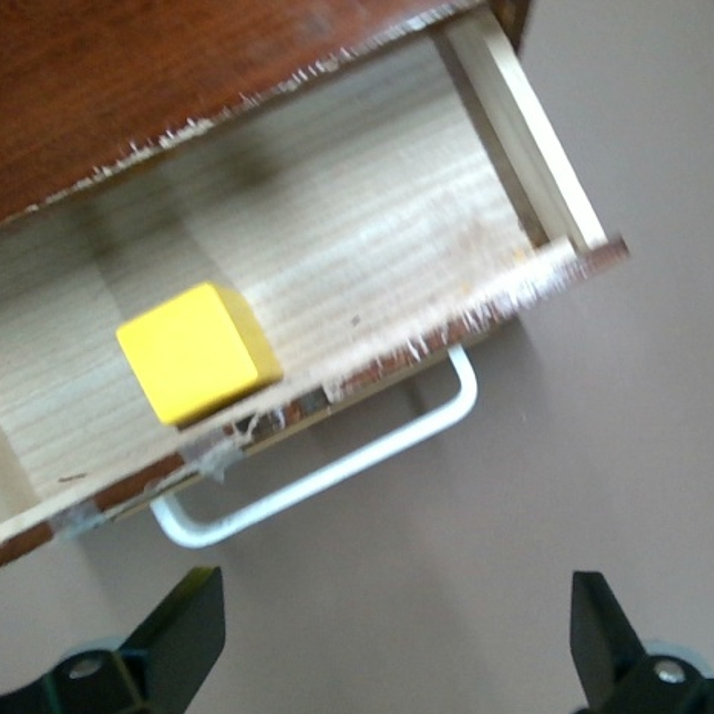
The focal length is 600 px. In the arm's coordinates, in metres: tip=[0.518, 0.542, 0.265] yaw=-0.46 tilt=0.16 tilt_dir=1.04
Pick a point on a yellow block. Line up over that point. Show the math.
Yellow block: pixel (198, 351)
Where the gripper would land: (420, 466)
Error right in the picture ≈ -0.096 m
Error up in the picture ≈ 0.074 m
Picture right, in the arm's axes = (cos(yaw), sin(yaw)) = (cos(-0.46), sin(-0.46)) = (0.896, -0.444)
Picture up, in the arm's axes = (-sin(yaw), cos(yaw)) = (0.444, 0.896)
Move = error right × picture right + error up × picture up = -0.096 × (0.896, -0.444) + 0.074 × (0.444, 0.896) = (-0.053, 0.109) m
Goal = tip + move = (0.518, 0.542) + (-0.053, 0.109) = (0.465, 0.651) m
Length of the move = √((-0.053)² + 0.109²) = 0.121 m
Lined up before the move (within 0.02 m)? 0.121 ≥ 0.02, so no
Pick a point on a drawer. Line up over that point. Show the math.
Drawer: pixel (399, 207)
Where the gripper would land: (420, 466)
Error right in the picture ≈ -0.007 m
Error up in the picture ≈ 0.153 m
Picture right, in the arm's axes = (cos(yaw), sin(yaw)) = (cos(-0.46), sin(-0.46)) = (0.896, -0.444)
Picture up, in the arm's axes = (-sin(yaw), cos(yaw)) = (0.444, 0.896)
Move = error right × picture right + error up × picture up = -0.007 × (0.896, -0.444) + 0.153 × (0.444, 0.896) = (0.062, 0.140) m
Goal = tip + move = (0.518, 0.542) + (0.062, 0.140) = (0.580, 0.682) m
Length of the move = √(0.062² + 0.140²) = 0.153 m
Lined up before the move (within 0.02 m)? 0.153 ≥ 0.02, so no
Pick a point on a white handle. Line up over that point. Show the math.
White handle: pixel (195, 535)
Where the gripper would land: (420, 466)
Error right in the picture ≈ -0.104 m
Error up in the picture ≈ -0.013 m
Picture right, in the arm's axes = (cos(yaw), sin(yaw)) = (cos(-0.46), sin(-0.46)) = (0.896, -0.444)
Picture up, in the arm's axes = (-sin(yaw), cos(yaw)) = (0.444, 0.896)
Move = error right × picture right + error up × picture up = -0.104 × (0.896, -0.444) + (-0.013) × (0.444, 0.896) = (-0.099, 0.035) m
Goal = tip + move = (0.518, 0.542) + (-0.099, 0.035) = (0.419, 0.577) m
Length of the move = √((-0.099)² + 0.035²) = 0.105 m
Lined up before the move (within 0.02 m)? 0.105 ≥ 0.02, so no
